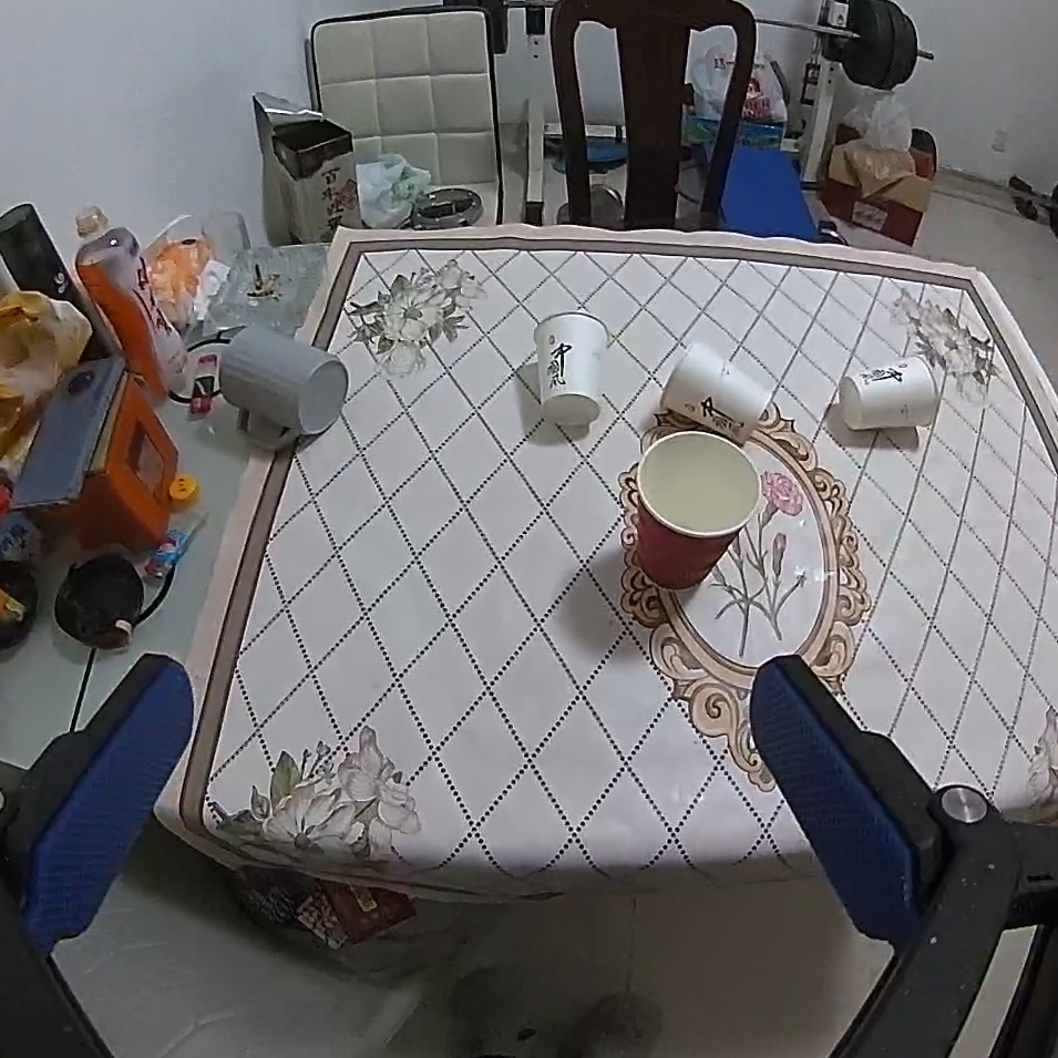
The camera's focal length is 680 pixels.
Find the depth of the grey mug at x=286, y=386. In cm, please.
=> 58.1
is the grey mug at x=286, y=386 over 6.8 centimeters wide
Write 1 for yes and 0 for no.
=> 1
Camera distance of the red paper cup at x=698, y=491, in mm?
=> 442
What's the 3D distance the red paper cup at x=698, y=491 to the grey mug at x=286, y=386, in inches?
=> 14.0
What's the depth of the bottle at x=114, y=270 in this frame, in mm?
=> 559
